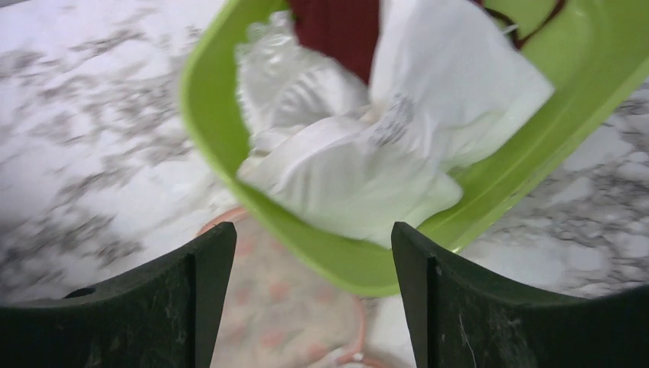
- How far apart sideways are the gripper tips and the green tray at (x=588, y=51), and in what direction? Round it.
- Laterally, the green tray at (x=588, y=51) lies away from the gripper tips by 24 cm right.
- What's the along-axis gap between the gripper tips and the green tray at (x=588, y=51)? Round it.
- To be level with the green tray at (x=588, y=51), the gripper must still advance 19 cm.
